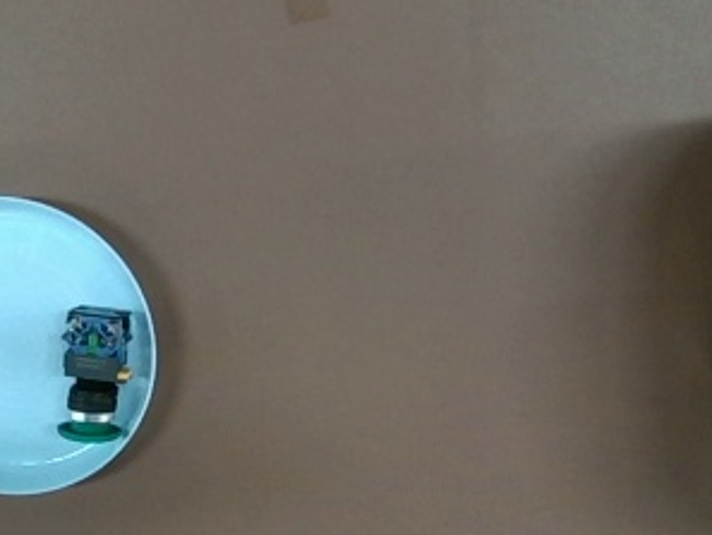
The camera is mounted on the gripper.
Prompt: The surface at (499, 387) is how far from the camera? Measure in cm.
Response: 56.5 cm

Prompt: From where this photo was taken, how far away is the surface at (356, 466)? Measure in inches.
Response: 22.5 in

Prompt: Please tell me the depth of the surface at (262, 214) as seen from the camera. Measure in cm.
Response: 55.3 cm

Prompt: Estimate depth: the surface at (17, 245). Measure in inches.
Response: 21.8 in

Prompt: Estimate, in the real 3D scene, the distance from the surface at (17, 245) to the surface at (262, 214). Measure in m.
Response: 0.150 m

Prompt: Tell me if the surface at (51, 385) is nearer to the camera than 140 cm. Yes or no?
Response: Yes

